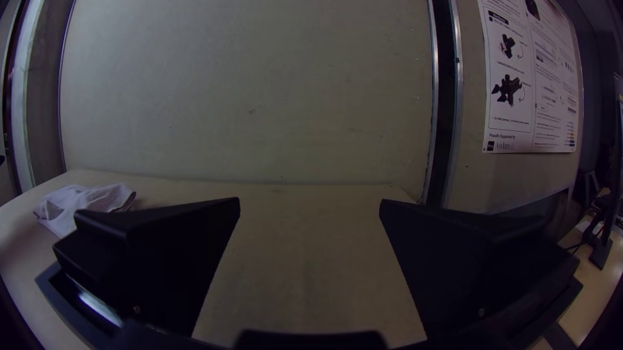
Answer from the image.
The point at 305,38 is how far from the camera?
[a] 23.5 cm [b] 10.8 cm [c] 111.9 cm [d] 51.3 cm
[d]
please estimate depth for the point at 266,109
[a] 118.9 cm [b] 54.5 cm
[b]
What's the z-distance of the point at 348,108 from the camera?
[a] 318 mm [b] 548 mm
[b]
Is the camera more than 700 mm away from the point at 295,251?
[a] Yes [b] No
[b]
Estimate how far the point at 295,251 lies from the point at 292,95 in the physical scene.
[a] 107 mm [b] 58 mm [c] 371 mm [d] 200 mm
[c]
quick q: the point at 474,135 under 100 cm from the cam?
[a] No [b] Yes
[b]
